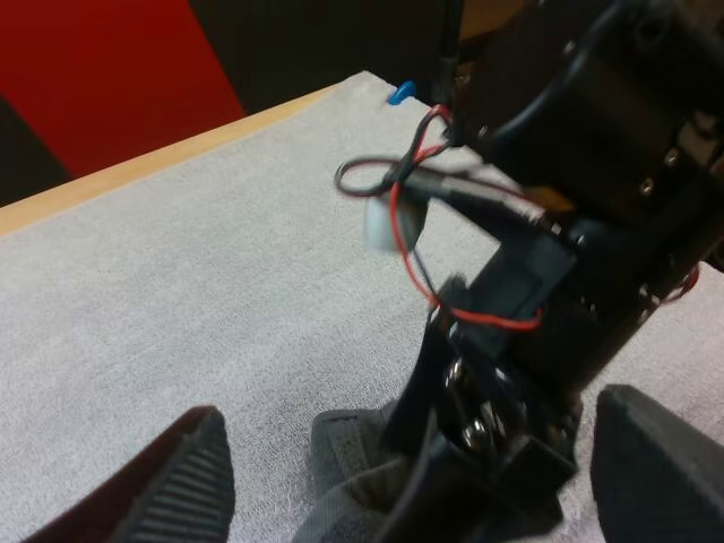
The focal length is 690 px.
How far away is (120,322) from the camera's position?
1.765 ft

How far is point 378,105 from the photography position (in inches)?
31.93

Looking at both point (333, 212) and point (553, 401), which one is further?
point (333, 212)

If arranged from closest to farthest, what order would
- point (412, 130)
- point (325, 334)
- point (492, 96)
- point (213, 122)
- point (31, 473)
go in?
point (492, 96) < point (31, 473) < point (325, 334) < point (412, 130) < point (213, 122)

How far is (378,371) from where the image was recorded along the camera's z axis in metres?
0.530

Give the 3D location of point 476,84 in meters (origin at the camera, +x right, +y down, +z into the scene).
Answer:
(0.035, -0.070, 0.244)

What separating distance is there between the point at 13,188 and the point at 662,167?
0.896 metres

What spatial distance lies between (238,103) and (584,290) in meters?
0.933

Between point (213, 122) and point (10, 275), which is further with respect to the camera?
point (213, 122)

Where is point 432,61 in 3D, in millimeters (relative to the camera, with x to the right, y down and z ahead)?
(108, -429, 1336)

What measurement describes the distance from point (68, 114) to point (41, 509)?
2.087ft

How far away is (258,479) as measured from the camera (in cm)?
45.6

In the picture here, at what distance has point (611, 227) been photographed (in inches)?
9.56

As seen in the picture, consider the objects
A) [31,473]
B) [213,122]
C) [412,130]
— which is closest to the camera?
[31,473]

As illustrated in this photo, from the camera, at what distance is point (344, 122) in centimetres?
77.6

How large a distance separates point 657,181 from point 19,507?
16.06 inches

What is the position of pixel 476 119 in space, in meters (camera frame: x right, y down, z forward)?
(0.034, -0.056, 0.237)

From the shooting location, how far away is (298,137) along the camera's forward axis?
0.745 meters

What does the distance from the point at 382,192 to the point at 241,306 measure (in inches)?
12.86

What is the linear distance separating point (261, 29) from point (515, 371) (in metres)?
0.901

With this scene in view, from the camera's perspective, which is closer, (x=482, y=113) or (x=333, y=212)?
(x=482, y=113)

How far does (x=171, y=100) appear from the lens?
1.003m

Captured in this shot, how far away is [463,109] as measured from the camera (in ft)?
0.803
